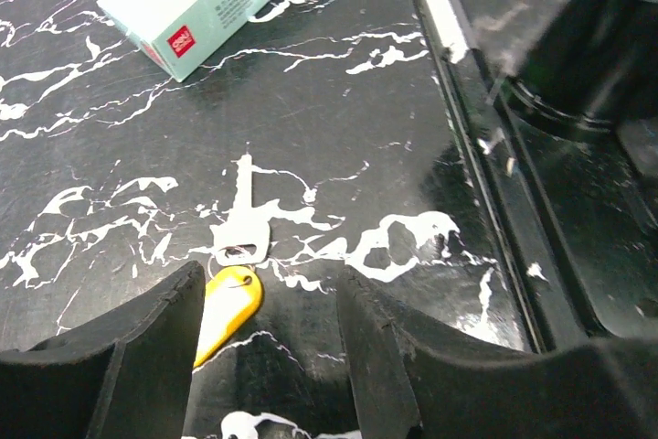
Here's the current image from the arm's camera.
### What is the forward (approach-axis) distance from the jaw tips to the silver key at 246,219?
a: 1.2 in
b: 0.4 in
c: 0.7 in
a

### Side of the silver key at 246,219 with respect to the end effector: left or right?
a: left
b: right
a

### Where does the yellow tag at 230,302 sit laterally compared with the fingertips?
Left: 0.6 in.

